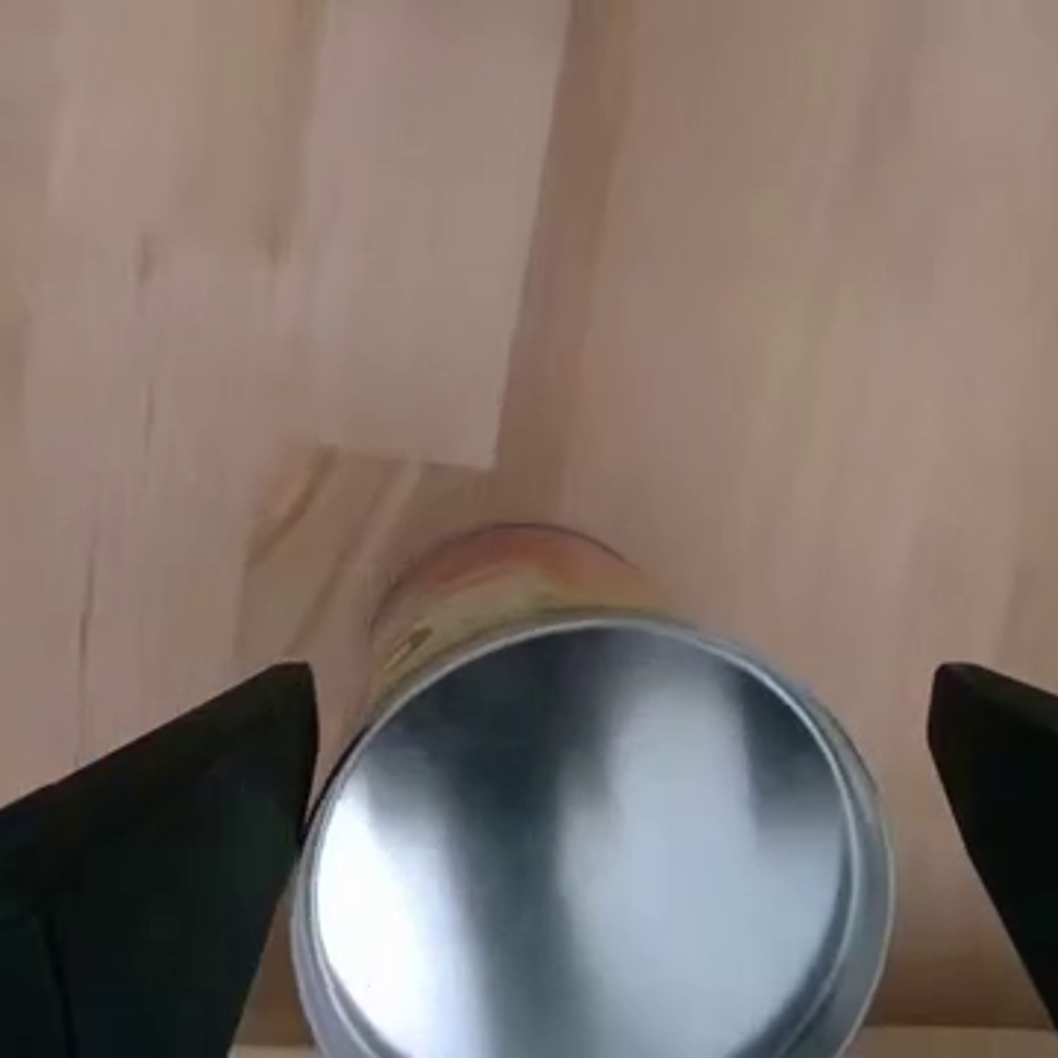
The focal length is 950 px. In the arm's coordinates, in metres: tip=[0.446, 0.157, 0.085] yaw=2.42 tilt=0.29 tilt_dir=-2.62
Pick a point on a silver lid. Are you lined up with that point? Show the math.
Silver lid: pixel (592, 886)
Spot straight below the gripper: (641, 695)
Error right in the image ≈ -0.006 m
Error up in the image ≈ -0.022 m
Image right, in the arm's axes = (cos(yaw), sin(yaw)) = (cos(2.42), sin(2.42)) = (-0.751, 0.661)
Image up, in the arm's axes = (-sin(yaw), cos(yaw)) = (-0.661, -0.751)
Move = error right · image right + error up · image up = -0.006 · (-0.751, 0.661) + (-0.022) · (-0.661, -0.751) = (0.019, 0.013) m
Goal = tip + move = (0.446, 0.157) + (0.019, 0.013) = (0.465, 0.170) m
Length of the move = √(0.019² + 0.013²) = 0.023 m
Lined up (within 0.02 m)? 0.023 ≥ 0.02, so no
